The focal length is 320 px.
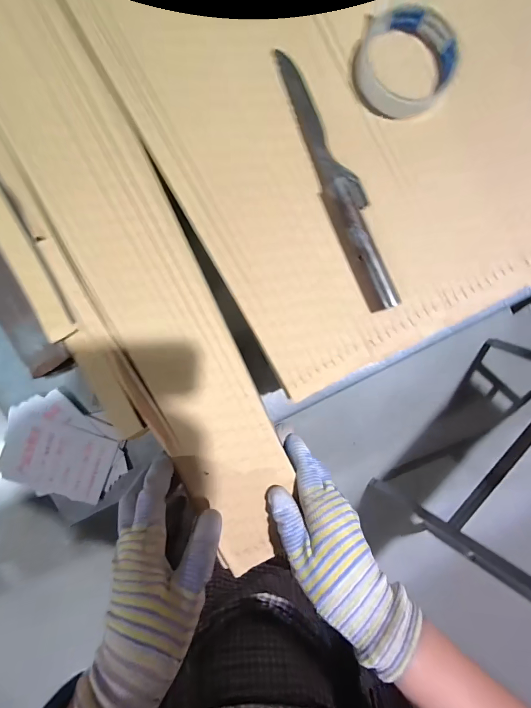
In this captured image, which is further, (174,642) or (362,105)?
(362,105)

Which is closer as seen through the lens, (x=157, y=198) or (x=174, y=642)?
(x=174, y=642)

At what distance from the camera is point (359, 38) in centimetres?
28.3

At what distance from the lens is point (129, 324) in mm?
286

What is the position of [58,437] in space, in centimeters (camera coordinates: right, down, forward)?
(-23.3, 9.4, 37.0)

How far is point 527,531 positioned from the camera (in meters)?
1.422

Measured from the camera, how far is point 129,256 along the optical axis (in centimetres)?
28.6

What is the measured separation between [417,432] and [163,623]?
134.0 centimetres

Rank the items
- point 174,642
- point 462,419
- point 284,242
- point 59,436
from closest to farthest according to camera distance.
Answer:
point 174,642 < point 284,242 < point 59,436 < point 462,419

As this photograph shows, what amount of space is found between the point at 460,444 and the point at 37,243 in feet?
5.005

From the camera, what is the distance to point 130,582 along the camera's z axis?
0.228m

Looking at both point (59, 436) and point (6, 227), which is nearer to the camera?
point (6, 227)

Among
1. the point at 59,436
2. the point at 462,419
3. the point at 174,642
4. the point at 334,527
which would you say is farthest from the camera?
the point at 462,419

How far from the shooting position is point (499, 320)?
1.301m

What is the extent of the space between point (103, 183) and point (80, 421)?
0.249 m

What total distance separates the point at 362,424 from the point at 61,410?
48.46 inches

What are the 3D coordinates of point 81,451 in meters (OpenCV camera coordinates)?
(-0.208, 0.110, 0.369)

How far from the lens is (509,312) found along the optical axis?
4.282 ft

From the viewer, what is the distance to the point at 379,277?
0.899 ft

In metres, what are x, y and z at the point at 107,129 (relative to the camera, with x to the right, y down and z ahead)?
(-0.135, -0.193, 0.280)

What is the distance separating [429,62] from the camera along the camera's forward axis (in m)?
0.282

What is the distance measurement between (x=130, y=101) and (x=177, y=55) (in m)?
0.055
